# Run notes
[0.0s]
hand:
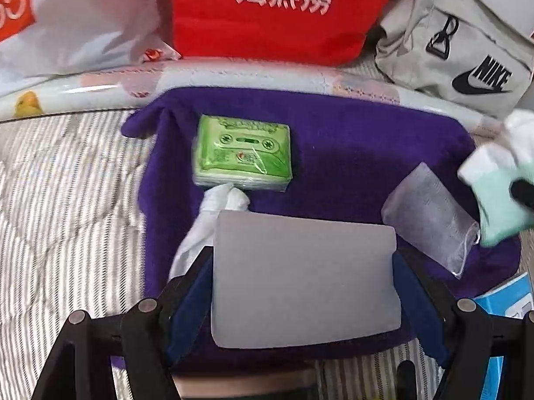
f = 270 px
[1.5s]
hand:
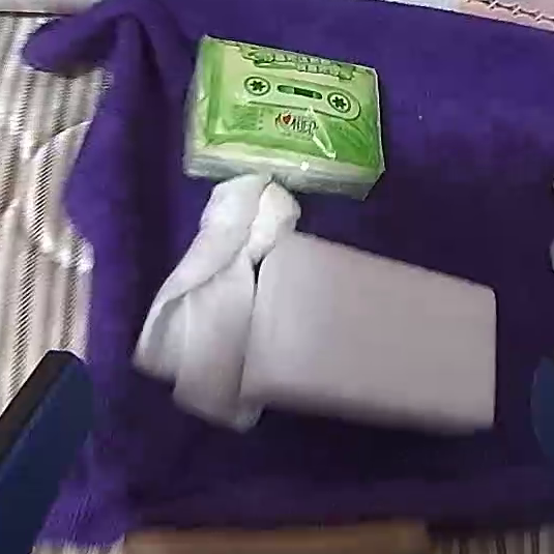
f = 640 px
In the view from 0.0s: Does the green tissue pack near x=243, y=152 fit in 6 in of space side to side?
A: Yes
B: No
A
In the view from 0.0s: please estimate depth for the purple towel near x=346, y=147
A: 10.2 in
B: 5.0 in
A
